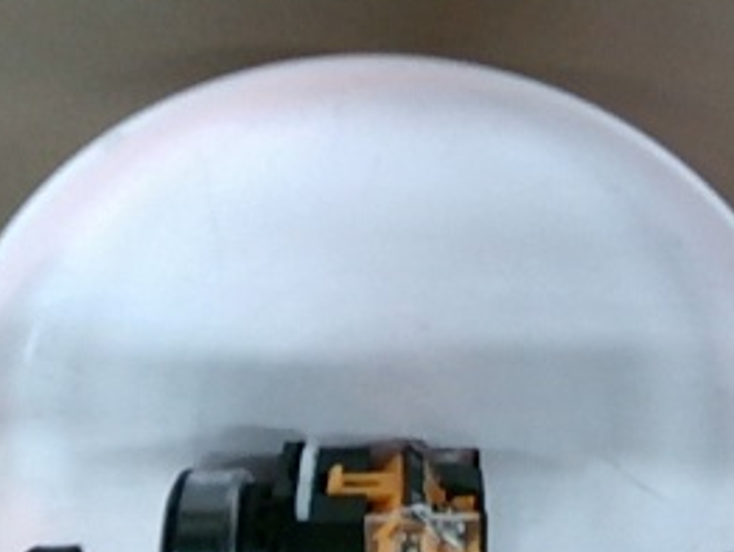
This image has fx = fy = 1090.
Q1. Along the viewing direction, how far away is the plate at column 396, row 242? Reply in plain English.
A1. Seen from the camera, the plate at column 396, row 242 lies at a depth of 229 mm.

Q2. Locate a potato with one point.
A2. There isn't a potato in this view.

Q3. Estimate the distance from the camera to the spot at column 348, row 533. Reply in plain English.
A3. The estimated depth of the spot at column 348, row 533 from the camera is 221 mm.

